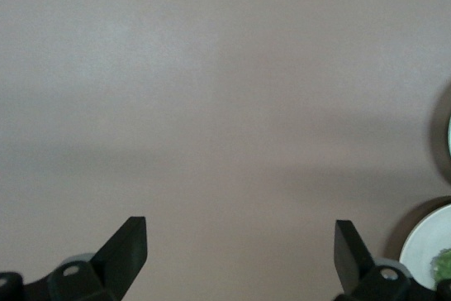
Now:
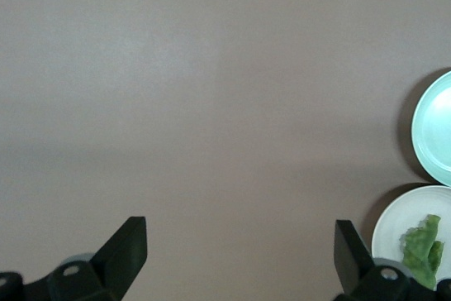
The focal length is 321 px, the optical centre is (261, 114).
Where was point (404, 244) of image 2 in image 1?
[436, 268]
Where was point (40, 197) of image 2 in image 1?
[5, 208]
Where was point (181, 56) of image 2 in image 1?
[174, 43]
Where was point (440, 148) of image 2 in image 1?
out of view
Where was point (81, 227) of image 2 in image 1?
[55, 244]
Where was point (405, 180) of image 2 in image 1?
[438, 193]
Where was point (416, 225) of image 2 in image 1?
[450, 245]
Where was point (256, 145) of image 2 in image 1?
[263, 150]
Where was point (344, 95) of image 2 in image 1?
[368, 91]
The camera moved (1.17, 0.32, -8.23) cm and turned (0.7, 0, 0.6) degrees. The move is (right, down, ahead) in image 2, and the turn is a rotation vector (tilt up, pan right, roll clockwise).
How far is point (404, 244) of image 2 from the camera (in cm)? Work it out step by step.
Match in image 1: (436, 268)
Lens distortion: small
Corrected for the turn = (436, 268) rotated by (-0.7, 0, -0.6) degrees = (439, 271)
Shift in x = 439 − 404 = 35 px
Pixels from centre = 439 − 261 = 178 px
Depth = (focal length × move right − pixels from centre × move ahead) / shift = (321 × 1.17 − 178 × (-8.23)) / 35 = (375.57 − (-1464.94)) / 35 = 1840.51 / 35 = 52.6 cm
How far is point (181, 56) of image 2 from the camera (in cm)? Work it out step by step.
Match in image 1: (174, 43)
Lens distortion: small
Corrected for the turn = (174, 43) rotated by (-0.7, 0, -0.6) degrees = (174, 48)
Shift in y = 48 − 56 = -8 px, too small to triangulate
Depth by eye ≈ 50.3 cm
